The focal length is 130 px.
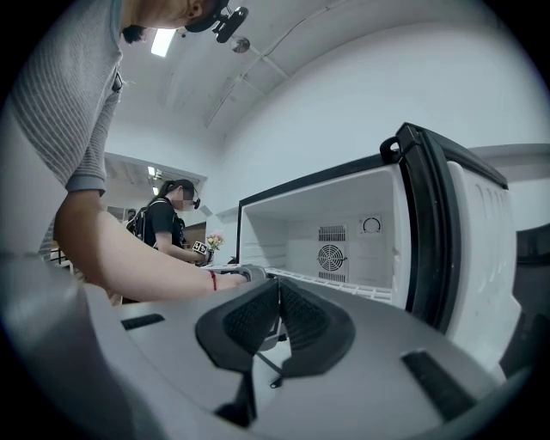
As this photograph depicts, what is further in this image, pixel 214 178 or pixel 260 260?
pixel 214 178

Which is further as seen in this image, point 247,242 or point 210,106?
point 210,106

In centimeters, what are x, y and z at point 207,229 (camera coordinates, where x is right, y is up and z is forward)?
(-128.9, -22.1, 224.6)

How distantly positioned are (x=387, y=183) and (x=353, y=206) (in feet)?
0.427

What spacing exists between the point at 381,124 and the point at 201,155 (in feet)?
8.270

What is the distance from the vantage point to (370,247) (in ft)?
0.991

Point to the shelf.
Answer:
(344, 284)

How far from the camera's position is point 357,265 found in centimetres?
31.9

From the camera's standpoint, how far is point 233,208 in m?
1.655

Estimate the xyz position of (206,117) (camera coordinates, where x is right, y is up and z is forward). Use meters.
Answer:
(-1.408, 2.006, 2.041)

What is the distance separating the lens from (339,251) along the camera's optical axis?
362mm

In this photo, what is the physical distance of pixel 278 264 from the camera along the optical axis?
456 mm

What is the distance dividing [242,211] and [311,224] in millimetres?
236

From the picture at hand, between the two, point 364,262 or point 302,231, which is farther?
point 302,231

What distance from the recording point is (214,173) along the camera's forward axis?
2184mm

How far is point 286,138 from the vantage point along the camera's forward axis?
1.086 metres

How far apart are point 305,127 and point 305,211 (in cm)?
93.9

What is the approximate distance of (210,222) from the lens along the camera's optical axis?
7.230ft
